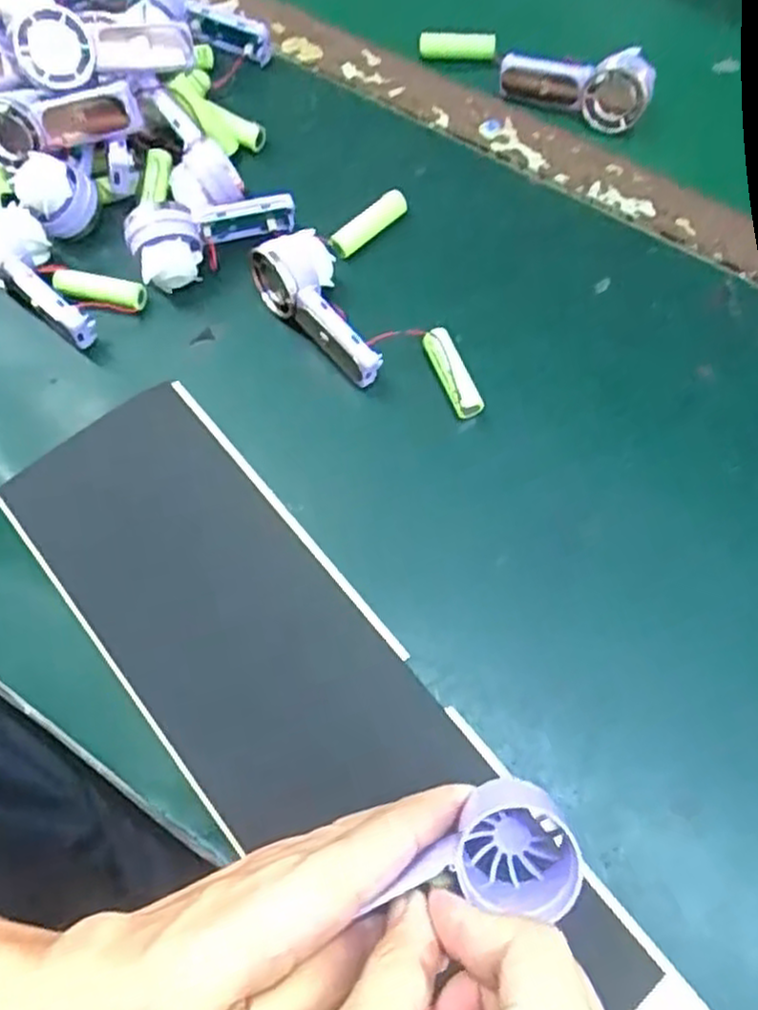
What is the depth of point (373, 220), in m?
0.424
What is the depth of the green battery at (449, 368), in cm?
39.1
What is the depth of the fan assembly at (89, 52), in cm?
41.4
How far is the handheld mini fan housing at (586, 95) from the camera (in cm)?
45.7
